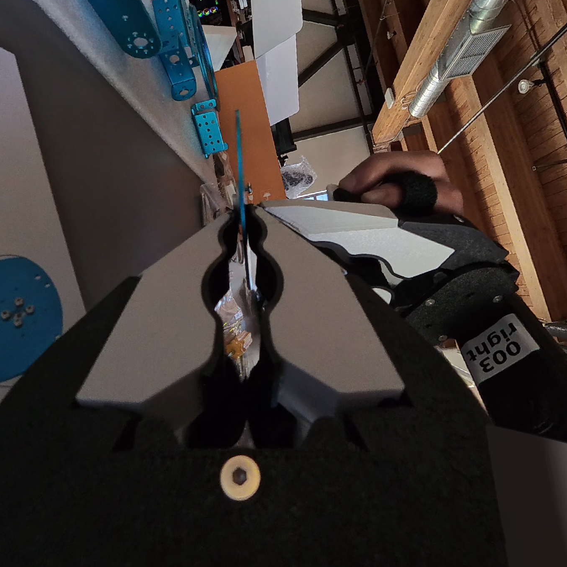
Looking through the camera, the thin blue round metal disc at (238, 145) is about 5.4 in away.
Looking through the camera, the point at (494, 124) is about 144.1 in away.
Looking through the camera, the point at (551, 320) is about 143.6 in away.
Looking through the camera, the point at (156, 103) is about 8.8 in away.
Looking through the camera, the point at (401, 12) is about 182.5 in away.
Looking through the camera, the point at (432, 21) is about 133.7 in away.
